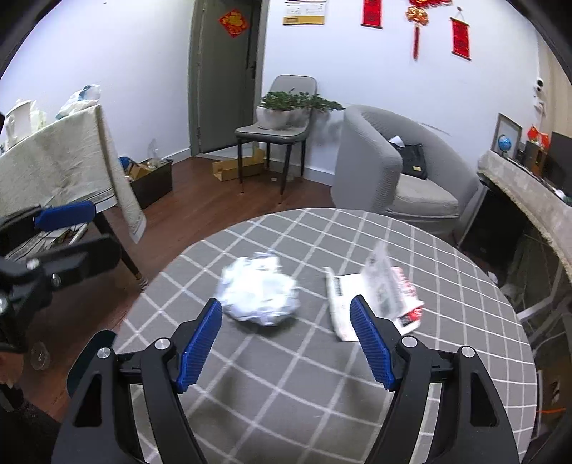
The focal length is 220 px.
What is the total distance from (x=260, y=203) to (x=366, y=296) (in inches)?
48.54

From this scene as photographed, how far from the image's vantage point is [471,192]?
812 millimetres

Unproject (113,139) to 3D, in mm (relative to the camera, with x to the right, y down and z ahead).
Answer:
(-1383, -816, 1213)

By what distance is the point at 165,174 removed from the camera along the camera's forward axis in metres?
1.336

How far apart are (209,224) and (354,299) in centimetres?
115.0

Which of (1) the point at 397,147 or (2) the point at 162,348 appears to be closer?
(2) the point at 162,348

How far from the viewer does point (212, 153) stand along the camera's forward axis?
217.4cm

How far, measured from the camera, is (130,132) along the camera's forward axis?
1344 millimetres

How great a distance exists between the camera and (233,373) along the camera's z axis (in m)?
0.138

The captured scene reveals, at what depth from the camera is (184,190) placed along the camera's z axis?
1462mm

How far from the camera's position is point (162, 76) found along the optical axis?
132.2 centimetres

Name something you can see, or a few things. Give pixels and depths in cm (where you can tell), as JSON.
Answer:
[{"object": "crumpled white paper ball", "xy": [260, 293], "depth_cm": 15.3}, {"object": "cardboard box", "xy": [233, 168]}, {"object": "cloth-covered table", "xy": [54, 161]}, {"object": "grey checked cloth", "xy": [322, 386], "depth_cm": 13.5}, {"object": "black bin", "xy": [152, 180], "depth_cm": 124.2}, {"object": "flattened printed carton", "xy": [375, 296], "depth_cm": 17.2}]

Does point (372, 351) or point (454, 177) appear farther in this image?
point (454, 177)

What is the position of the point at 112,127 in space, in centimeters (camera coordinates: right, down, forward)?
(-137.2, -89.6, 115.3)

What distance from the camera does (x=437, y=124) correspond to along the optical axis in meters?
1.035

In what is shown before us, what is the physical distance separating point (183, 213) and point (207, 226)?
238 millimetres

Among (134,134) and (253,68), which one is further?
(253,68)

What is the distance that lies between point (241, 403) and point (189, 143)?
8.039 ft
